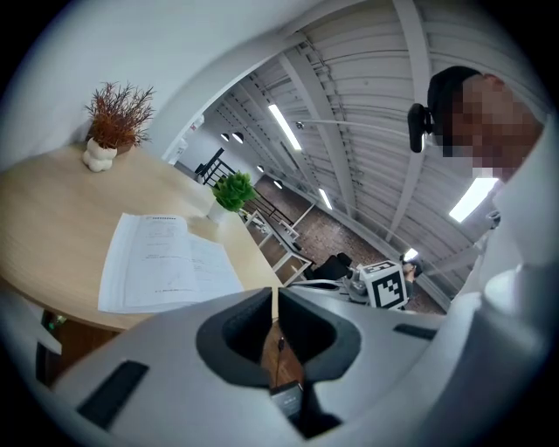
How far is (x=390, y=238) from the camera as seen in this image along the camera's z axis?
3274mm

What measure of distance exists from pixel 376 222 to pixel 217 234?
157.26 inches

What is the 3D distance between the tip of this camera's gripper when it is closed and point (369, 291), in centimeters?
13.9

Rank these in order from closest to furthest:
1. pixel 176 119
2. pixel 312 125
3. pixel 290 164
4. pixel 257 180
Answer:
pixel 176 119 < pixel 312 125 < pixel 290 164 < pixel 257 180

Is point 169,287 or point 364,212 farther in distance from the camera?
point 364,212

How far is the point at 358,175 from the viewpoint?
274.7 centimetres

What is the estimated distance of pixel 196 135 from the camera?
376.6 cm

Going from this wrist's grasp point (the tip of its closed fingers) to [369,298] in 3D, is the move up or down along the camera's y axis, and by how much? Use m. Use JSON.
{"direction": "down", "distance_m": 0.057}

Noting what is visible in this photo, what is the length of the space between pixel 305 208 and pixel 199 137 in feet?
15.273

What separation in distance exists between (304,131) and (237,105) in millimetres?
2759

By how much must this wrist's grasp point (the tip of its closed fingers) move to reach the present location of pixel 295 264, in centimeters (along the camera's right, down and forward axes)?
(46.2, 114.0, 355.6)

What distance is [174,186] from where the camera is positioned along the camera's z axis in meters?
0.553

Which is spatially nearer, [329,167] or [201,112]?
[201,112]

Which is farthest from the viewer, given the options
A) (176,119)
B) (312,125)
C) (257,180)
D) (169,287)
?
(257,180)

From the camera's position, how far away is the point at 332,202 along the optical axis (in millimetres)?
4397

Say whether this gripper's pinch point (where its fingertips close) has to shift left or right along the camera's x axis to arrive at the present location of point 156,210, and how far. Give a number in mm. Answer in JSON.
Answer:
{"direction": "left", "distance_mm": 409}

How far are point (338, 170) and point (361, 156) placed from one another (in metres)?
0.582

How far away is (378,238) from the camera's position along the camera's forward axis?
359.2cm

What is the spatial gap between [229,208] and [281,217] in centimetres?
404.1

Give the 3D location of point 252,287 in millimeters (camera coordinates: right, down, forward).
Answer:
(-92, 225, 430)

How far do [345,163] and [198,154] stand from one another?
16.028 feet

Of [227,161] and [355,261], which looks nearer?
[355,261]

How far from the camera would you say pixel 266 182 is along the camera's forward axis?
15.836ft

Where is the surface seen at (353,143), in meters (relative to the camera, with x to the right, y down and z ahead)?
(1.441, -1.558, 2.146)

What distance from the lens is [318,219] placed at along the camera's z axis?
4.495 metres

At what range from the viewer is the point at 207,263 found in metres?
0.352

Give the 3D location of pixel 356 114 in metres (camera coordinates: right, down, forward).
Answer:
(1.225, -1.722, 1.557)
